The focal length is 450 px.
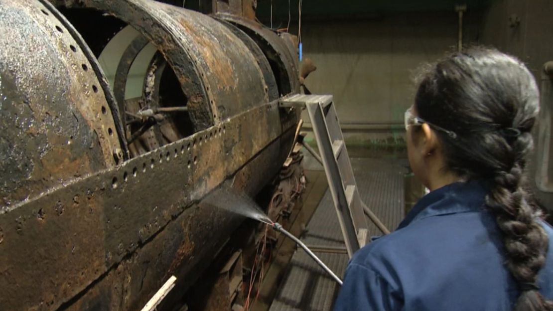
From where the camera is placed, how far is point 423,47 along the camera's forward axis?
22.2 ft

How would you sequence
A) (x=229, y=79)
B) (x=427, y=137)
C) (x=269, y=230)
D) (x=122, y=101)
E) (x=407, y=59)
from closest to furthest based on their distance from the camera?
1. (x=427, y=137)
2. (x=229, y=79)
3. (x=122, y=101)
4. (x=269, y=230)
5. (x=407, y=59)

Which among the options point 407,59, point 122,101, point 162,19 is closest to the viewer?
point 162,19

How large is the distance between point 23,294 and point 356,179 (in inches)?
189

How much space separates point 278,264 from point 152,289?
223 centimetres

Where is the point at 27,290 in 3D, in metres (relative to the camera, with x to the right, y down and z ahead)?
(-0.49, 0.27, 0.88)

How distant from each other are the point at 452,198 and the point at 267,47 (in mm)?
2637

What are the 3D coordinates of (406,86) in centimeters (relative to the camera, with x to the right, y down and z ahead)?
(200, -106, 686)

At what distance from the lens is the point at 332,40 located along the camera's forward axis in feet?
23.1

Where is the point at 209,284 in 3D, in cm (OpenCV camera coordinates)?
(-36, 70, 241)

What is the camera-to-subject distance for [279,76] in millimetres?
3504

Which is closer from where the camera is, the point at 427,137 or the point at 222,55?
the point at 427,137

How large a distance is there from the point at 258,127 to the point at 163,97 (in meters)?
0.83

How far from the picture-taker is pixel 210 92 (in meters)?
1.87

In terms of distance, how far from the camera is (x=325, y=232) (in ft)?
12.8

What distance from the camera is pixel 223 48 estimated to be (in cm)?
229

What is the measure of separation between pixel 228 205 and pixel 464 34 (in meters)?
5.74

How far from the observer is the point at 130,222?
122 centimetres

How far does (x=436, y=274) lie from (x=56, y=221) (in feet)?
2.48

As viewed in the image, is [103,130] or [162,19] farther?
[162,19]

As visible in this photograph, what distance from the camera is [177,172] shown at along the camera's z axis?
4.83ft

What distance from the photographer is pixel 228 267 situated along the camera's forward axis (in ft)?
8.11

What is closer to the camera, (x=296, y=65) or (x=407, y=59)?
(x=296, y=65)
